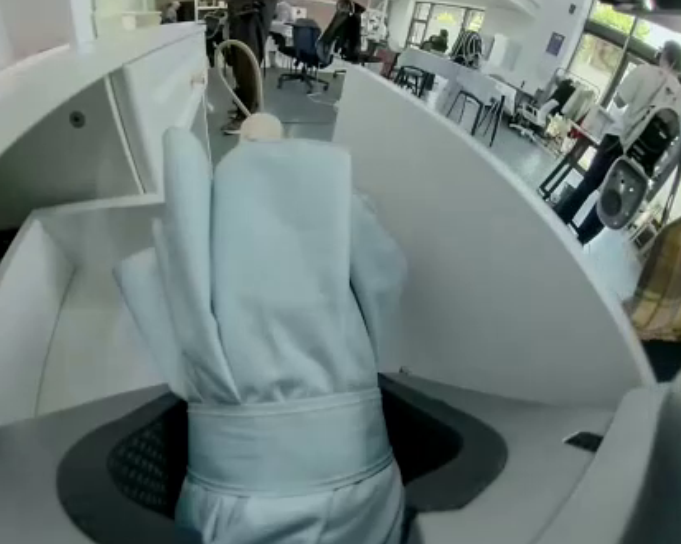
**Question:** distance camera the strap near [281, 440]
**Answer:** Close to 53 millimetres.

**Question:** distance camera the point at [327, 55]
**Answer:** Close to 2216 millimetres.

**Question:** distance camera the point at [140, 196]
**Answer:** Close to 156 millimetres.

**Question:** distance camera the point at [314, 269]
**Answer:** Close to 63 millimetres.

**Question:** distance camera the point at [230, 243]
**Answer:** Close to 59 millimetres.

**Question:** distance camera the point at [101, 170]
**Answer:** Close to 139 millimetres.

